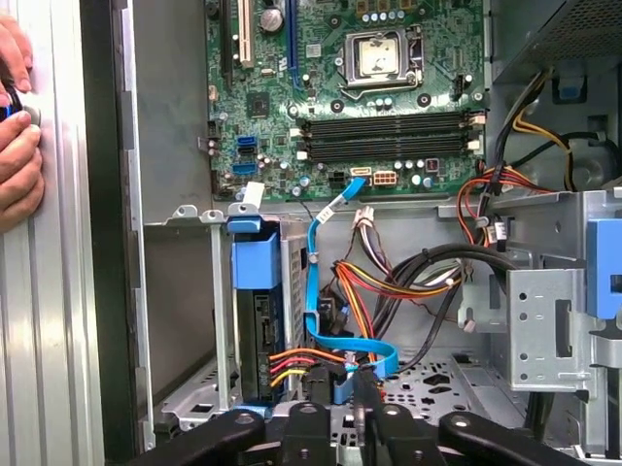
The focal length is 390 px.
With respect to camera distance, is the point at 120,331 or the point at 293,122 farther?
the point at 293,122

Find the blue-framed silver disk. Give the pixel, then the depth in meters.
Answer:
(258, 331), 0.220 meters

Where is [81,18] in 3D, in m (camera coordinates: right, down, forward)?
(-0.124, -0.119, 0.206)

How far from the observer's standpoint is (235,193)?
36.2cm

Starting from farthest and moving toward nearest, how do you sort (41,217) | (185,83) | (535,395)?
(41,217) → (185,83) → (535,395)

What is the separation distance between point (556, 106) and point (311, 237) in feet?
0.79

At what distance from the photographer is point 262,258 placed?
214mm

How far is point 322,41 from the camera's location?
0.34 m

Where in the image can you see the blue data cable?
[312,283]

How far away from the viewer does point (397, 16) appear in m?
0.33

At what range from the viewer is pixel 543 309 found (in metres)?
0.19

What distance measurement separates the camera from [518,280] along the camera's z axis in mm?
189

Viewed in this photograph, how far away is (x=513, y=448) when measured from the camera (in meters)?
0.10

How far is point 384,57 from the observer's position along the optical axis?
0.33 metres

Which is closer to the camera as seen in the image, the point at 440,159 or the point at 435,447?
the point at 435,447

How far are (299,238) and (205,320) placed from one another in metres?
0.14

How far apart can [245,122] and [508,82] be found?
23.5cm

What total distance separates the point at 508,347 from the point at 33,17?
53.4 cm

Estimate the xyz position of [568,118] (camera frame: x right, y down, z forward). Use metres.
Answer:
(0.220, -0.102, 0.325)
